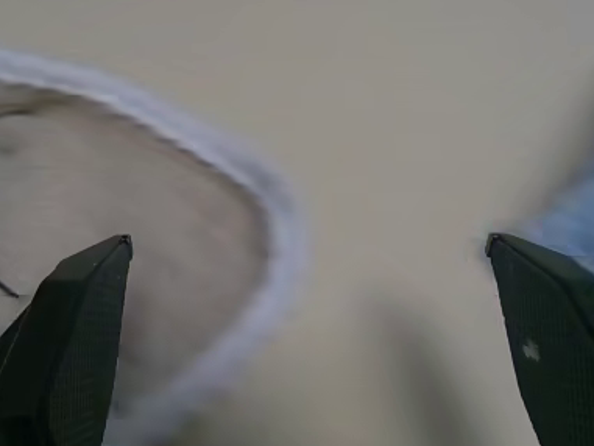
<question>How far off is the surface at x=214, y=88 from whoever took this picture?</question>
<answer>23.1 centimeters</answer>
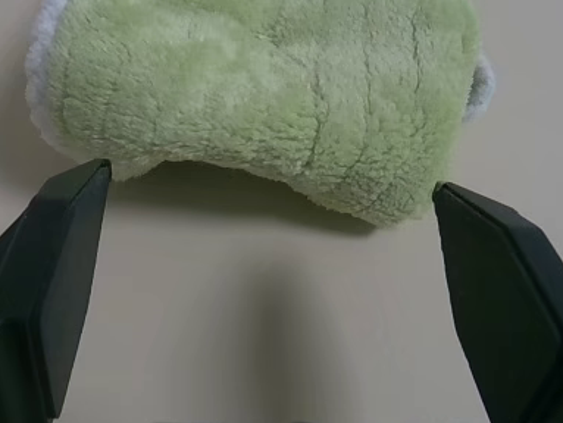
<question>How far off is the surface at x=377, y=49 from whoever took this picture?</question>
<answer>14.6 centimeters</answer>
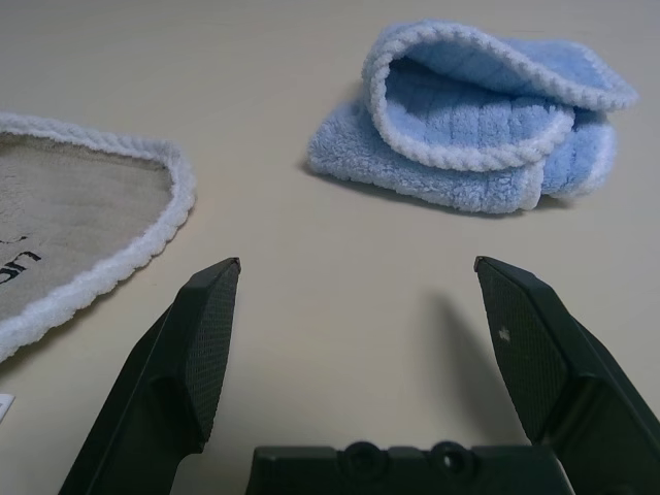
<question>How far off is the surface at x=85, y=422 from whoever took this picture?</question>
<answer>13.4 centimeters</answer>
